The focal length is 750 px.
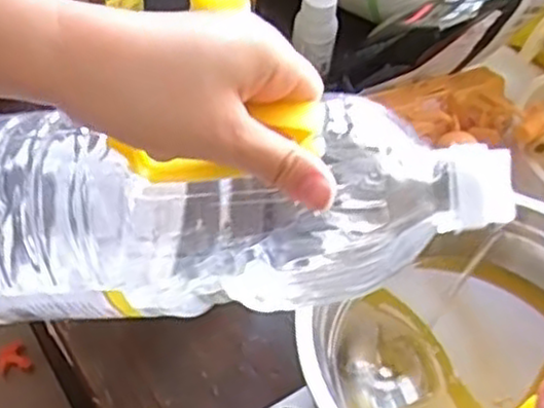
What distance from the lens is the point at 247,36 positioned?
0.300 metres

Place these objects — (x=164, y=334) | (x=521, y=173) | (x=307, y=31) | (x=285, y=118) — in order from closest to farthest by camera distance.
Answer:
(x=285, y=118) < (x=164, y=334) < (x=521, y=173) < (x=307, y=31)

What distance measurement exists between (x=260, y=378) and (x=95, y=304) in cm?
20.9

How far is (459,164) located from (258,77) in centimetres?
10.0

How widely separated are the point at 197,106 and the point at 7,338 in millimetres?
800

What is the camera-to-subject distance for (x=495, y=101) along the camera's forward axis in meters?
0.648

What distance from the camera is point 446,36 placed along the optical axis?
1.890 ft

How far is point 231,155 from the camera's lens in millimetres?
305

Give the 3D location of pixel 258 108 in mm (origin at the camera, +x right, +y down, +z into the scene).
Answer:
(-6, -42, 329)

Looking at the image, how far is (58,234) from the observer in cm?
41.4

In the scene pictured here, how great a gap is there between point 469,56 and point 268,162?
40.9 cm

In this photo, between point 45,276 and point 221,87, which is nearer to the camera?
point 221,87

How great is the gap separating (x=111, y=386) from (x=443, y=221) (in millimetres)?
292

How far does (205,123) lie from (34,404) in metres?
0.735

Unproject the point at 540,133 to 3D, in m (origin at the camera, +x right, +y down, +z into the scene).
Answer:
(0.212, -0.056, 0.597)

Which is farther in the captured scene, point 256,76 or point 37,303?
point 37,303

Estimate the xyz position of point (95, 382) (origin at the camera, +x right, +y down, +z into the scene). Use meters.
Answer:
(-0.126, 0.127, 0.530)

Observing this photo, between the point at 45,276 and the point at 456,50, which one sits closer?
the point at 45,276

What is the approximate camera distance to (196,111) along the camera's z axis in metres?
0.291

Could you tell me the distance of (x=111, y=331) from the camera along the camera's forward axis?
0.556 meters

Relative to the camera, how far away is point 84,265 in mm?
411

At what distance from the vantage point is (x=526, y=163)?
62.9 cm

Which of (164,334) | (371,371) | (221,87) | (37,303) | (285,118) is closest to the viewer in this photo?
(221,87)
